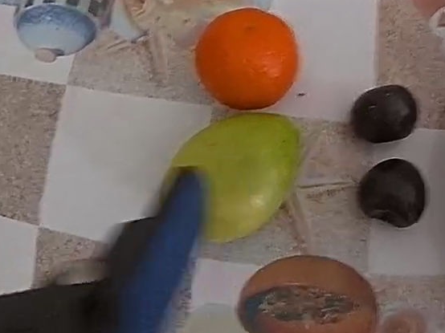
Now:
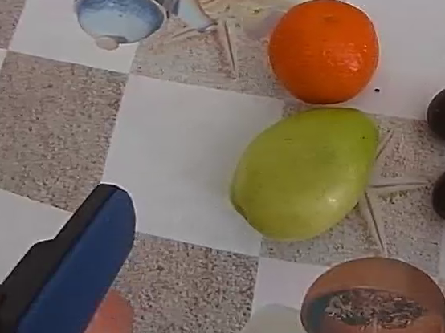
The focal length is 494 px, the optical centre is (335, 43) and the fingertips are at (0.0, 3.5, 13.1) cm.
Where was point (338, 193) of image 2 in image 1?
[263, 195]
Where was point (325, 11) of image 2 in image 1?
[246, 21]
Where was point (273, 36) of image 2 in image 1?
[198, 45]
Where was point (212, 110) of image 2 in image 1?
[144, 117]
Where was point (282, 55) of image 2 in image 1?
[206, 64]
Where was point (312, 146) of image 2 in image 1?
[236, 151]
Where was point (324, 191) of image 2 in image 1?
[249, 193]
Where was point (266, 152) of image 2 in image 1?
[194, 157]
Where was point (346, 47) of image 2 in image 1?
[265, 55]
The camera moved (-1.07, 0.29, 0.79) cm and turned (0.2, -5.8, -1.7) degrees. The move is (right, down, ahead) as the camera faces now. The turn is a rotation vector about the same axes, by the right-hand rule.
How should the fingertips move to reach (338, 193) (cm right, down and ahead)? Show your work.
Match in image 1: (263, 195)
Lens distortion: too large to triangulate
Depth ≈ 14.9 cm
Right of the camera ≈ 0.1 cm
Down from the camera ≈ 4.7 cm
From the fingertips = (right, down, depth) − fingertips = (0.1, 4.7, 14.9) − (0.0, 3.5, 13.1) = (0.1, 1.2, 1.8) cm
Between the fingers? maybe
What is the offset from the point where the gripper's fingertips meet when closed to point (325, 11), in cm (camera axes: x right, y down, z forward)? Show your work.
Match in image 1: (246, 21)
Lens distortion: small
Without the rotation = (246, 21) rotated by (-0.2, 5.8, 1.7) degrees = (298, 21)
Parallax in x = 298 − 325 = -27 px
Pixels from centre = 298 − 335 = -37 px
Depth = (focal length × move right − pixels from centre × move ahead) / parallax = (494 × (-1.07) − (-37) × 0.79) / (-27) = (-528.58 − (-29.23)) / (-27) = -499.35 / (-27) = 18.5 cm
Right of the camera = (x − centre x) × depth / focal length = (325 − 335) × 18.5 / 494 = -0.4 cm
Down from the camera = (y − centre y) × depth / focal length = (11 − 43) × 18.5 / 494 = -1.2 cm
From the fingertips = (right, down, depth) − fingertips = (-0.4, -1.2, 18.5) − (0.0, 3.5, 13.1) = (-0.4, -4.7, 5.4) cm
Between the fingers? no
